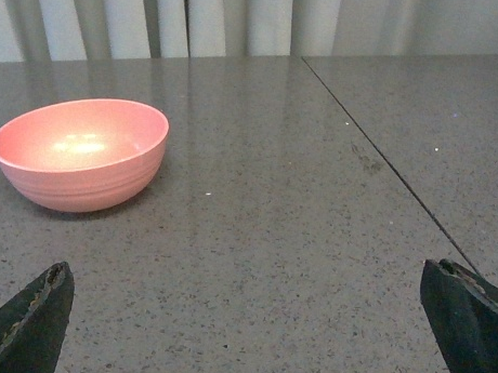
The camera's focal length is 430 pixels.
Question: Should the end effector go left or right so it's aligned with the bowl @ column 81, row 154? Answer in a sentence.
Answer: Relative to my fingers, the bowl @ column 81, row 154 is on my left.

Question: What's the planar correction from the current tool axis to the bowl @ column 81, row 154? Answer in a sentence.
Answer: In the gripper's own frame, pointing the fingers straight at the bowl @ column 81, row 154 calls for a shift of 12 cm left and 11 cm down.

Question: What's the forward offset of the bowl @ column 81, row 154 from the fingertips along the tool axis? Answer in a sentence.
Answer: Only counting the approach direction, the bowl @ column 81, row 154 is forward of the fingertip plane by 28 cm.

